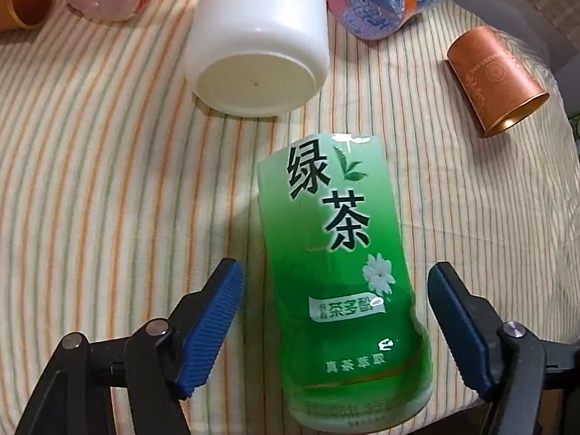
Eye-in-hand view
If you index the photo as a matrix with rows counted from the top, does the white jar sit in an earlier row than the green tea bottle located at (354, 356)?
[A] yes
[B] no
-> A
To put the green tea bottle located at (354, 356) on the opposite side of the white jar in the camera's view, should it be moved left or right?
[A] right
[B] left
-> B
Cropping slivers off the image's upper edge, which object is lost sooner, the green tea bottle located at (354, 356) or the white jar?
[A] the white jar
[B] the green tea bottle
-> A
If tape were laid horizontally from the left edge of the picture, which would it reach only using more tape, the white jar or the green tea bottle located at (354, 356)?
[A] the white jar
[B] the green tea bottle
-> B
